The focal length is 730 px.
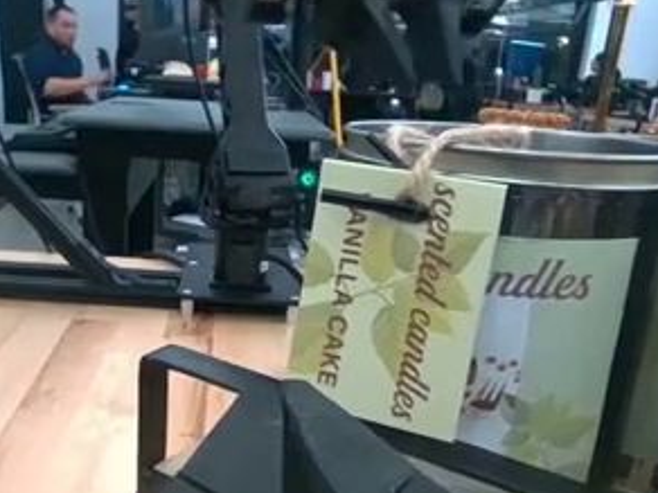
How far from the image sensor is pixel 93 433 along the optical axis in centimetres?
48.1

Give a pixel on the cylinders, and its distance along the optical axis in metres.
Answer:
[553, 307], 0.151 metres

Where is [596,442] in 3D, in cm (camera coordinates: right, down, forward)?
(5.7, 4.3, 16.6)

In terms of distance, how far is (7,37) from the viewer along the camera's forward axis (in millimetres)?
4722

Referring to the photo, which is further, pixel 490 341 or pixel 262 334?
pixel 262 334

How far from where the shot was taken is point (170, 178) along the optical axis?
4.350 ft

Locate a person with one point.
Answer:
(57, 46)

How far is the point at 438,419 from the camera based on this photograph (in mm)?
147

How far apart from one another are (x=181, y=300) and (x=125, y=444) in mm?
268

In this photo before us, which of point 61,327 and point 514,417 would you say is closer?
point 514,417

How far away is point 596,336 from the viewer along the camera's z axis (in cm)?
15.6

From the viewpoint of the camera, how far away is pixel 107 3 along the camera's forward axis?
5.245 m

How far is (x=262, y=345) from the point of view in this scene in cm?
67.0

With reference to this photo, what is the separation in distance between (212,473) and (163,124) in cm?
115.7

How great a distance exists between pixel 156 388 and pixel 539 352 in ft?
0.303

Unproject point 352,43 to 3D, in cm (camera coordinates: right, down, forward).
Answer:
(1.2, -12.2, 45.7)

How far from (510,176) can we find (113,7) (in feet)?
18.431

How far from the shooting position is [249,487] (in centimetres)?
7.0

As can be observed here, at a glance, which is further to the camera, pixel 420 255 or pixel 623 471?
pixel 623 471
